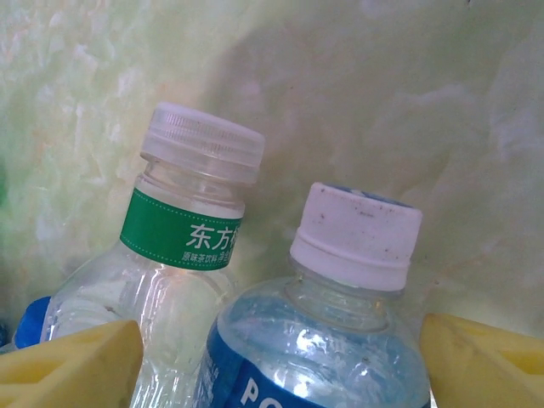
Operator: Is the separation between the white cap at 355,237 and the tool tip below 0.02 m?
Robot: no
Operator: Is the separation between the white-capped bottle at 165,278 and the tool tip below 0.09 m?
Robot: yes
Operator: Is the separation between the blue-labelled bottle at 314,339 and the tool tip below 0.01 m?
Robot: no
